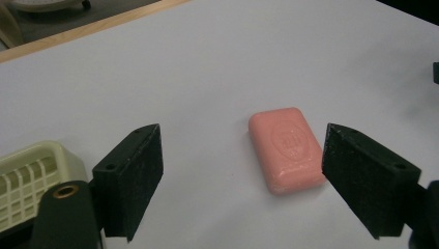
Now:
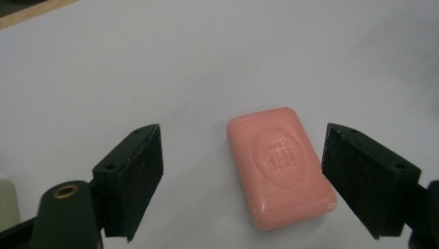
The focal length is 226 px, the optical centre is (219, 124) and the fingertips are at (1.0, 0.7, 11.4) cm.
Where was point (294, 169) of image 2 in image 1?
[301, 148]
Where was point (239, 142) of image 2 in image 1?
[260, 130]
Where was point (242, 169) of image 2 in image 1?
[262, 149]
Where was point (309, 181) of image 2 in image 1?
[312, 156]
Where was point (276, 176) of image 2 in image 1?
[289, 153]
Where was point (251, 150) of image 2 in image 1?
[269, 135]
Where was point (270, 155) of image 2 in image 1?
[284, 139]
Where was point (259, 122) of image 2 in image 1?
[274, 116]
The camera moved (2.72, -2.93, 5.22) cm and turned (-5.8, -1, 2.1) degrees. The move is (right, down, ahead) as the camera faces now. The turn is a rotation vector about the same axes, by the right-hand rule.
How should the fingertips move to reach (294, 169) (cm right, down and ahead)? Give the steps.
In image 1: (301, 148)
Lens distortion: small
Without the rotation = (301, 148) rotated by (5.8, 1, -2.1) degrees = (305, 122)
Shift in y = 122 - 169 = -47 px
Pixels from centre = 122 - 124 = -2 px
Depth = (focal length * move down - pixels from centre * move ahead) / shift = (226 * (-2.93) - (-2) * 5.22) / (-47) = (-662.18 - (-10.44)) / (-47) = -651.74 / (-47) = 13.9 cm
Right of the camera = (x - centre x) * depth / focal length = (294 - 219) * 13.9 / 226 = 4.6 cm
Down from the camera = (y - centre y) * depth / focal length = (169 - 124) * 13.9 / 226 = 2.8 cm
Offset = (right, down, depth) - fingertips = (4.6, 2.8, 13.9) - (1.0, 0.7, 11.4) = (3.6, 2.1, 2.5) cm
Between the fingers? no
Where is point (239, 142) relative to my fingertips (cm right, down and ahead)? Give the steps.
In image 1: (260, 130)
Lens distortion: small
Without the rotation = (260, 130) rotated by (5.8, 1, -2.1) degrees = (264, 105)
Shift in y = 105 - 142 = -37 px
Pixels from centre = 105 - 124 = -19 px
Depth = (focal length * move down - pixels from centre * move ahead) / shift = (226 * (-2.93) - (-19) * 5.22) / (-37) = (-662.18 - (-99.18)) / (-37) = -563 / (-37) = 15.2 cm
Right of the camera = (x - centre x) * depth / focal length = (239 - 219) * 15.2 / 226 = 1.3 cm
Down from the camera = (y - centre y) * depth / focal length = (142 - 124) * 15.2 / 226 = 1.2 cm
Offset = (right, down, depth) - fingertips = (1.3, 1.2, 15.2) - (1.0, 0.7, 11.4) = (0.3, 0.5, 3.8) cm
Between the fingers? no
